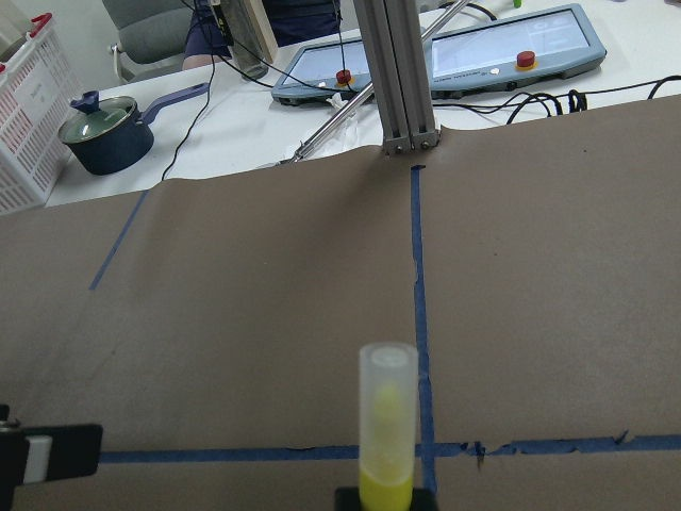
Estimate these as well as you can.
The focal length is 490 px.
The picture puts the point at x=27, y=368 at a depth of 53.1cm.
The nearer to the camera, of the point at x=48, y=323 and the point at x=499, y=327, is the point at x=499, y=327.
The camera's distance to the point at x=61, y=346 comes out to 54.2cm.
The point at x=270, y=103 lies at roughly 104.5cm from the camera.
Looking at the point at x=304, y=194 and the point at x=620, y=489, what sits nearer the lens is the point at x=620, y=489.
